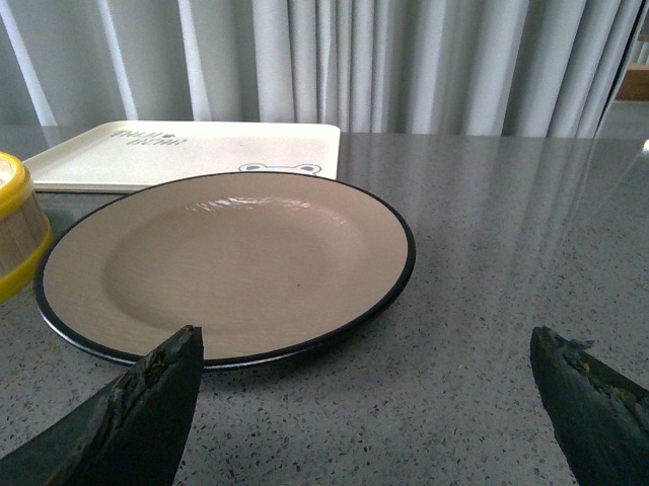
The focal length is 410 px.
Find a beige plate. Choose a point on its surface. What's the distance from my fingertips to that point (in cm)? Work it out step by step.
Where the fingertips would meet: at (356, 338), depth ≈ 10.0 cm
Beige plate: at (274, 262), depth ≈ 28.1 cm
Forward = object depth - fingertip depth = 28.1 - 10.0 = 18.1 cm
Right of the fingertips ≈ -4.3 cm
Down from the fingertips ≈ -1.2 cm
Total distance = √(forward² + right² + down²) = √(18.1² + (-4.3)² + (-1.2)²) = 18.6 cm
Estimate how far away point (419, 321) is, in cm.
25.8
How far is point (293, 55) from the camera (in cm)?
61.4
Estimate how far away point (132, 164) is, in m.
0.517
